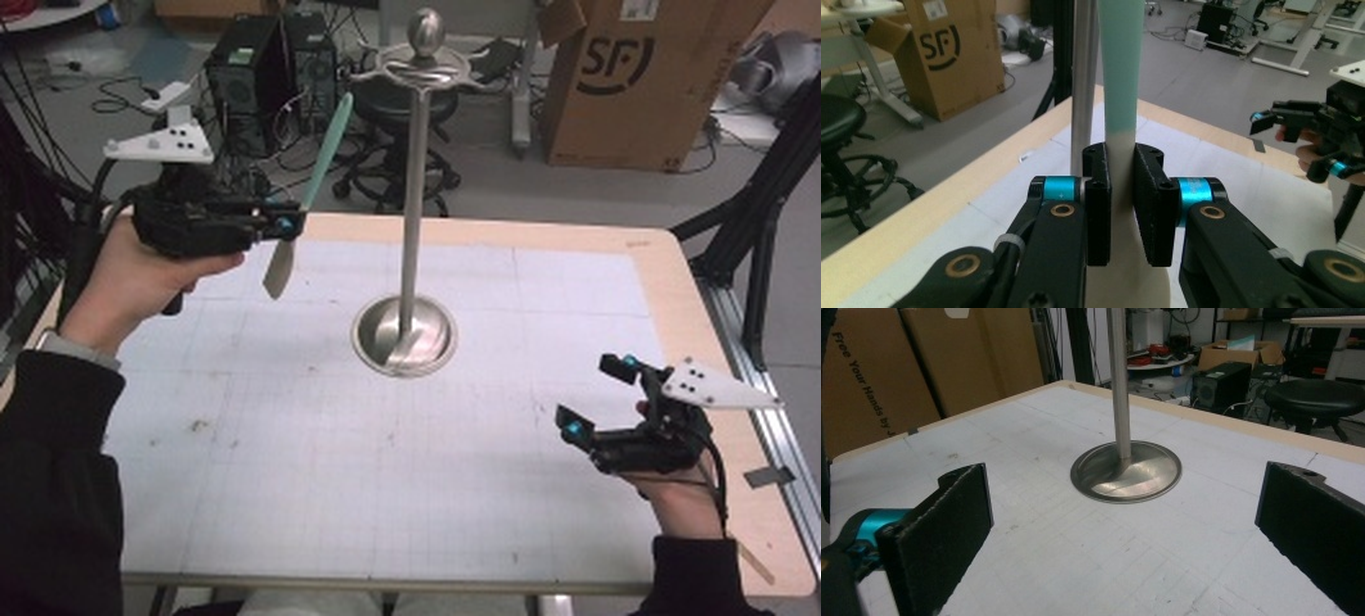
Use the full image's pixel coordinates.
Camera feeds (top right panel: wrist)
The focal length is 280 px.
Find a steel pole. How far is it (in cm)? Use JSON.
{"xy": [1082, 82], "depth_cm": 23.6}
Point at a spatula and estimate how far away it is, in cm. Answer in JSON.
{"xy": [1120, 71], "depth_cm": 8.5}
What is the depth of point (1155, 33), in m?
3.41
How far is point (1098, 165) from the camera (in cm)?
9.1
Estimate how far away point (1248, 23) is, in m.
3.10
